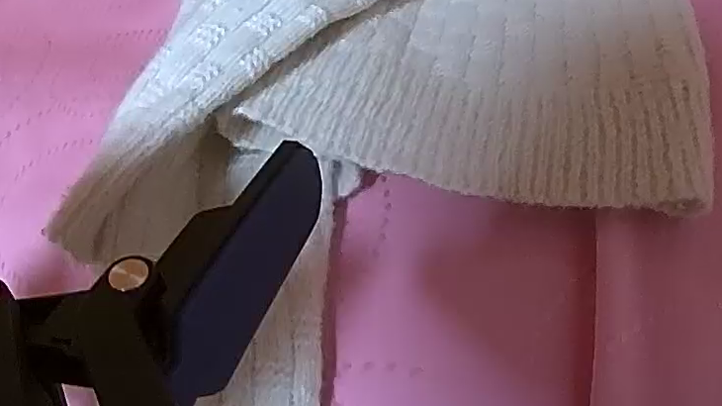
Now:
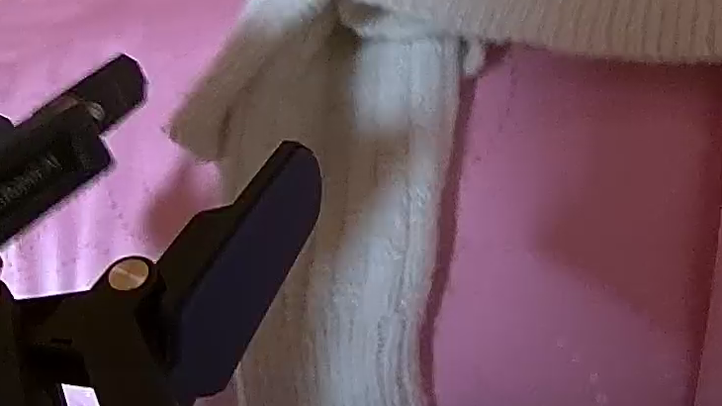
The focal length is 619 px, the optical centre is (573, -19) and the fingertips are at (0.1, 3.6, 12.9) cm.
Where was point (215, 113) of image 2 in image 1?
[94, 223]
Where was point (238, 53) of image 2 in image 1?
[118, 161]
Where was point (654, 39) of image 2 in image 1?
[526, 182]
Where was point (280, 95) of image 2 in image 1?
[154, 203]
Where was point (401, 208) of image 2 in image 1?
[285, 330]
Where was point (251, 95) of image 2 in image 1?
[127, 203]
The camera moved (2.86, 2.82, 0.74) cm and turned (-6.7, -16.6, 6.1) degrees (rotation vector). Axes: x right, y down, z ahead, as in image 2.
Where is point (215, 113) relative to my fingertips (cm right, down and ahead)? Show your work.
In image 1: (94, 223)
Lens distortion: too large to triangulate
Depth ≈ 20.1 cm
Right of the camera ≈ -13.5 cm
Down from the camera ≈ 5.0 cm
From the fingertips = (right, down, depth) − fingertips = (-13.5, 5.0, 20.1) − (0.1, 3.6, 12.9) = (-13.6, 1.4, 7.2) cm
If I closed now, would that point be between the fingertips? no
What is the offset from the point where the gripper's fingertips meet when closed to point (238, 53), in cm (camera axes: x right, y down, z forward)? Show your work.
In image 1: (118, 161)
Lens distortion: too large to triangulate
Depth ≈ 21.6 cm
Right of the camera ≈ -13.1 cm
Down from the camera ≈ 2.8 cm
From the fingertips = (right, down, depth) − fingertips = (-13.1, 2.8, 21.6) − (0.1, 3.6, 12.9) = (-13.2, -0.8, 8.7) cm
If I closed now, would that point be between the fingertips? no
